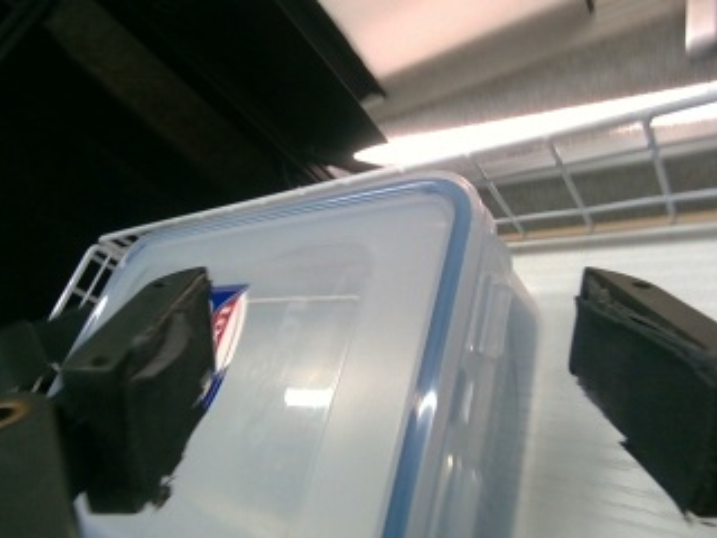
the spot at pixel [352, 140] observed depth: 153 cm.
closer one (the spot at pixel [77, 36], the spot at pixel [390, 90]): The spot at pixel [77, 36].
the spot at pixel [39, 77] depth from viewpoint: 109 cm.
estimated depth of the spot at pixel [144, 153]: 126 cm.
measured depth of the spot at pixel [124, 124]: 123 cm.
camera depth of the spot at pixel [122, 162]: 120 cm.
